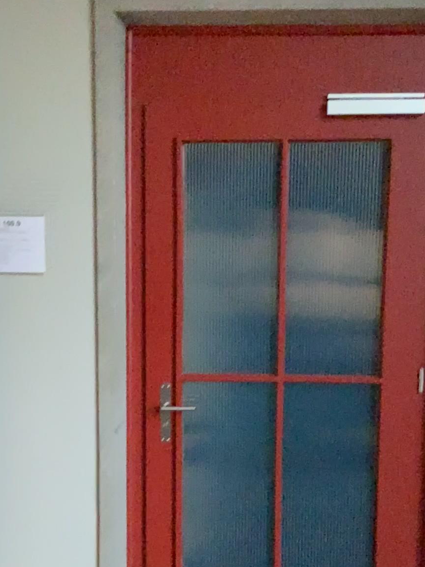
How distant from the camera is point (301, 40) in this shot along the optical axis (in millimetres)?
2918

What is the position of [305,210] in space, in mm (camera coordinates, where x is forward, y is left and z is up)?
(2957, -343, 270)

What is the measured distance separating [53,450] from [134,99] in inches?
52.7

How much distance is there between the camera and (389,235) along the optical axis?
114 inches

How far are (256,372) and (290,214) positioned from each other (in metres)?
0.61

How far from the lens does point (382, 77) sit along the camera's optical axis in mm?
2893

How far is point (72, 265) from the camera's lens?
9.54ft

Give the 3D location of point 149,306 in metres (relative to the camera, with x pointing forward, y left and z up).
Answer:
(2.96, 0.24, -0.09)

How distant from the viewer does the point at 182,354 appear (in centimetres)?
316

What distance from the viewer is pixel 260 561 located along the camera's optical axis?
2984 mm

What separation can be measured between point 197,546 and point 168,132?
1.58m

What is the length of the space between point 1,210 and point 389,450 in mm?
1695

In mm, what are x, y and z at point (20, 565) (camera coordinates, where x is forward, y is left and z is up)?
(2953, 740, -1082)

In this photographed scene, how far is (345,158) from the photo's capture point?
2.91 m

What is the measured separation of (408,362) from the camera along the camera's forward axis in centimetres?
290

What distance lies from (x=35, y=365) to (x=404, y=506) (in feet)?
4.89

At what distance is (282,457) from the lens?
295 cm
